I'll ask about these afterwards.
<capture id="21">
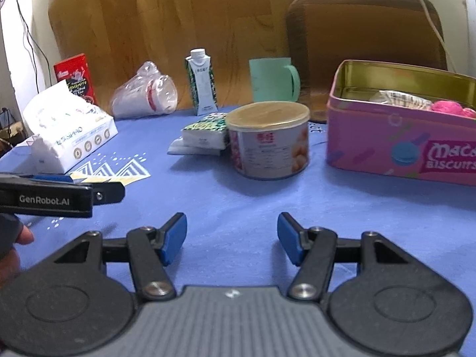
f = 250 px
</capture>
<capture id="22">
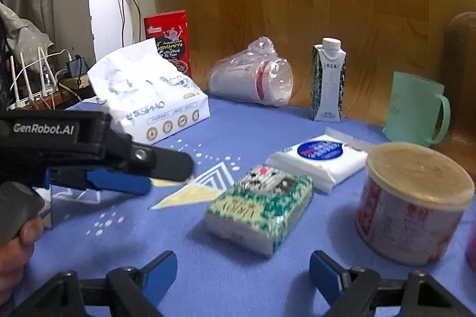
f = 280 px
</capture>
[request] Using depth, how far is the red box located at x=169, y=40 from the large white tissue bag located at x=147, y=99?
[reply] 25.4 cm
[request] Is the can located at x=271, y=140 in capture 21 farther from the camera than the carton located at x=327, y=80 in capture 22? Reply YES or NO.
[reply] NO
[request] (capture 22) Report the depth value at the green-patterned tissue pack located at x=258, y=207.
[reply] 18.0 cm
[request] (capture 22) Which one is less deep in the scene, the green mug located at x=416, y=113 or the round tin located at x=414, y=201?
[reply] the round tin
